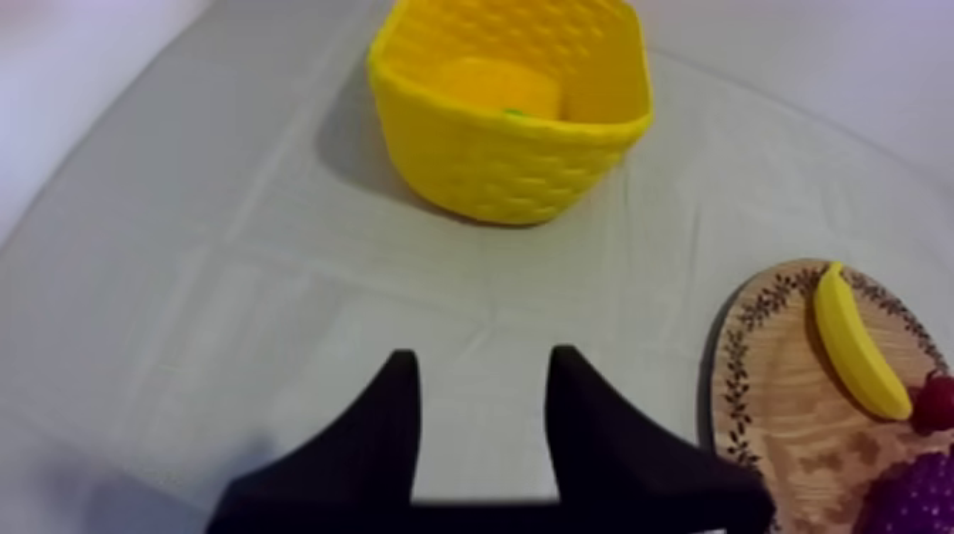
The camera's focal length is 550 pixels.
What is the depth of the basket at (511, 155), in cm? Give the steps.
Real size ≈ 18.4 cm
Edges: (376, 112), (652, 112)
Size in the image = 652 - 376 = 276 px
Depth = focal length * real size / size in the image = 550 * 18.4 / 276 = 36.7 cm
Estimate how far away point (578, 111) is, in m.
0.482
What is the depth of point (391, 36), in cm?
35.7
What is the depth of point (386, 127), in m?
0.365
